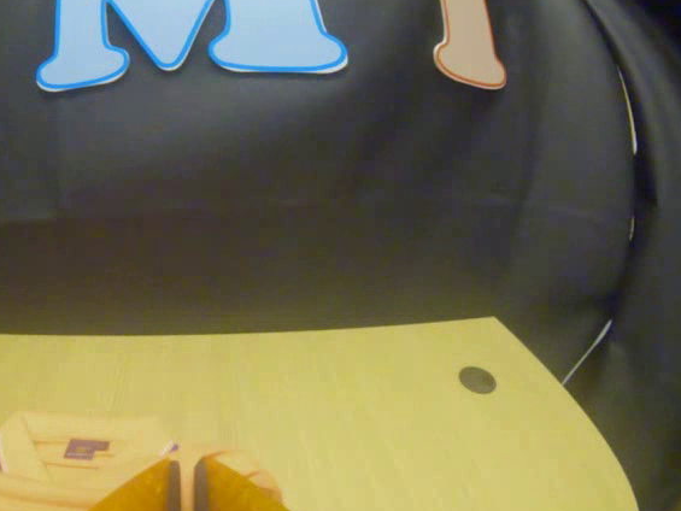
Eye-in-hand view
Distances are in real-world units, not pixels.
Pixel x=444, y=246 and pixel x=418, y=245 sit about 4.5 centimeters from each other.
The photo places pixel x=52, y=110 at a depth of 31.0 centimeters.
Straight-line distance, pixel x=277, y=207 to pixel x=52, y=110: 29.3 centimeters.
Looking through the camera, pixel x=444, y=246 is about 54.1 centimeters away.
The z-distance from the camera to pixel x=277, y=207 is 44.1 centimeters.
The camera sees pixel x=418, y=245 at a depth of 52.5 centimeters.
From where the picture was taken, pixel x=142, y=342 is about 42.1 centimeters away.
